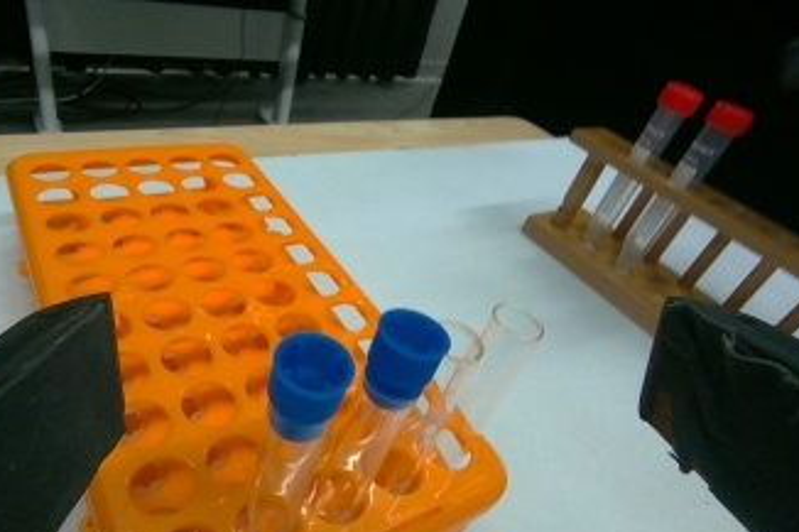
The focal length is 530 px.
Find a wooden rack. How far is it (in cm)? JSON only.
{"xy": [636, 288], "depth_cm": 35.7}
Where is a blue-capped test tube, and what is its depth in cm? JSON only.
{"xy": [680, 101], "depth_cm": 30.9}
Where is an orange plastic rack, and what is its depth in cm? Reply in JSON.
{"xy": [160, 226], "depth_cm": 24.1}
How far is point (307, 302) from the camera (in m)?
0.222
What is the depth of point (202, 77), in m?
2.131
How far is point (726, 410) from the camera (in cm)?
7.0
